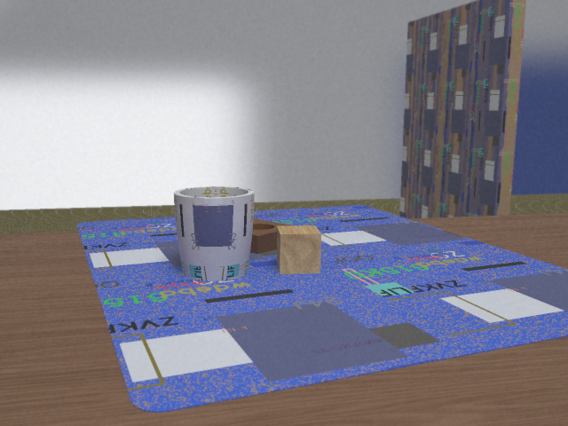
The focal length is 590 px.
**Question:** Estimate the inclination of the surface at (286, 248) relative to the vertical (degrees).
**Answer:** 0

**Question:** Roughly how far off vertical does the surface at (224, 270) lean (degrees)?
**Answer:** 8

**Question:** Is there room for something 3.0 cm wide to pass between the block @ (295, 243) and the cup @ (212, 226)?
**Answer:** No

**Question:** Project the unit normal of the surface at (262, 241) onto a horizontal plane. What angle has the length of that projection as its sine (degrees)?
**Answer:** 90

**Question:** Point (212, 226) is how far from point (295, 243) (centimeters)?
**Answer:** 6.7

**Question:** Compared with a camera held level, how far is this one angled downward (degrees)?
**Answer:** 10

